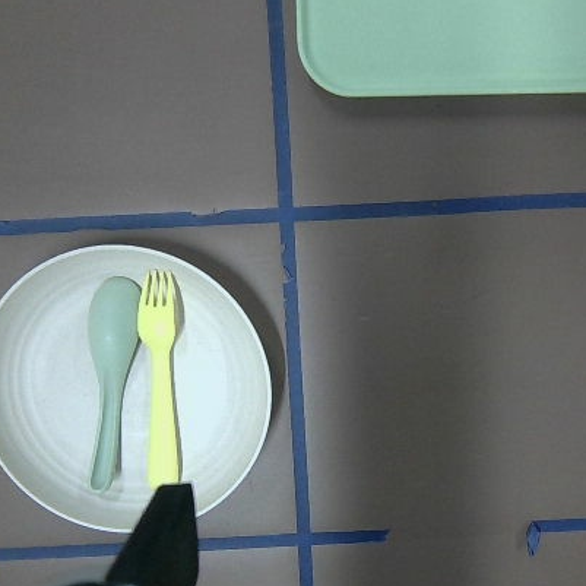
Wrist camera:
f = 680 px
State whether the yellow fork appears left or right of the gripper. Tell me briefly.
Hmm, left.
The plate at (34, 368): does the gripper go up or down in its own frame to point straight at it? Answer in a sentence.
It's down.
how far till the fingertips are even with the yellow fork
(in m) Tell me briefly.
0.303 meters from the fingertips.
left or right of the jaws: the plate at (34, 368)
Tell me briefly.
Looks like left.
